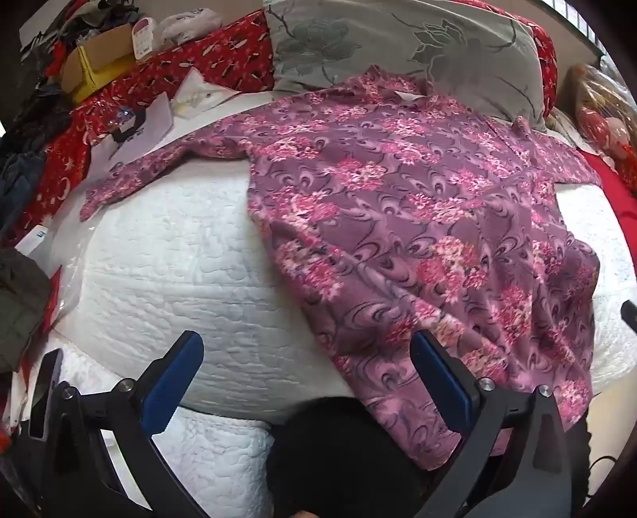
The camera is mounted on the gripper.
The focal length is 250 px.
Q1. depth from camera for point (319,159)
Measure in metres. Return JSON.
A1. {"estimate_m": 0.266}

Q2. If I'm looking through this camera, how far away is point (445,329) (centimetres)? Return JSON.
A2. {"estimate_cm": 15.7}

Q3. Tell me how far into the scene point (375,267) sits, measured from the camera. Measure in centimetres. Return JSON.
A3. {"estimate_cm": 18.5}

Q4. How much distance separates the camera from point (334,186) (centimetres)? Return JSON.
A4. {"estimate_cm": 23.6}

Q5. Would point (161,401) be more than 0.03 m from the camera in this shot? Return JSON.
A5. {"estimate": true}

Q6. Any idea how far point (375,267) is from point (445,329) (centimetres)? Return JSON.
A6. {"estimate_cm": 7.4}

